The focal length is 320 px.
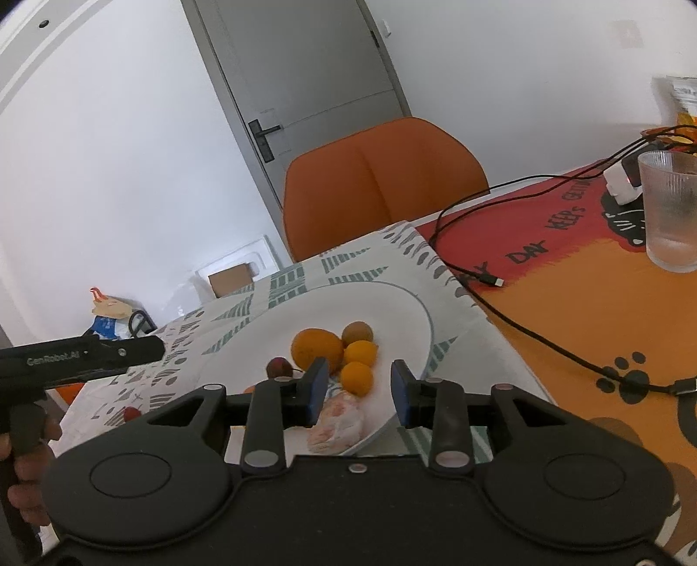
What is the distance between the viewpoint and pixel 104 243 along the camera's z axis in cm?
150.2

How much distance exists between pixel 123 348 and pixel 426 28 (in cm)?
133.8

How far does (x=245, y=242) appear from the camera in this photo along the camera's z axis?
1.684 m

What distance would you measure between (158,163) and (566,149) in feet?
5.879

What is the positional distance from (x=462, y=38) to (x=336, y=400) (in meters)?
1.106

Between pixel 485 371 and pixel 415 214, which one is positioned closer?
pixel 485 371

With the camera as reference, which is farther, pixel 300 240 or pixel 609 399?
pixel 300 240

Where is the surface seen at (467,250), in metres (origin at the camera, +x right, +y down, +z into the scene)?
(0.132, -0.046, 0.378)

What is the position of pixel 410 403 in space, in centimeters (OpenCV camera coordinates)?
(1.6, 3.4, 9.3)

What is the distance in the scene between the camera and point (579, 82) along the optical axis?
0.478m

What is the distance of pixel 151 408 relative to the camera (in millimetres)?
314

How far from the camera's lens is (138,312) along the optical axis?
1.640m

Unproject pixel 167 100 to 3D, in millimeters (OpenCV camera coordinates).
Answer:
(-998, -984, 1273)

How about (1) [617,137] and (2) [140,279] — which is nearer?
(1) [617,137]

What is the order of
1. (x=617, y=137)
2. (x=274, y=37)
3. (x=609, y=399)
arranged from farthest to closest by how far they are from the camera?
1. (x=274, y=37)
2. (x=617, y=137)
3. (x=609, y=399)

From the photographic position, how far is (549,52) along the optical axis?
0.503 meters

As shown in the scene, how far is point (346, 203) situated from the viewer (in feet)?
2.396

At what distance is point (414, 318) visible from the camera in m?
0.239

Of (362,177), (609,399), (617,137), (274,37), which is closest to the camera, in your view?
(609,399)

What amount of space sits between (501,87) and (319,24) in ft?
3.589

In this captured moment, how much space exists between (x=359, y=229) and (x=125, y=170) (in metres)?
1.526

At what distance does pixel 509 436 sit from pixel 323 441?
12.4cm

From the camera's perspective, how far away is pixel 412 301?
0.828 feet
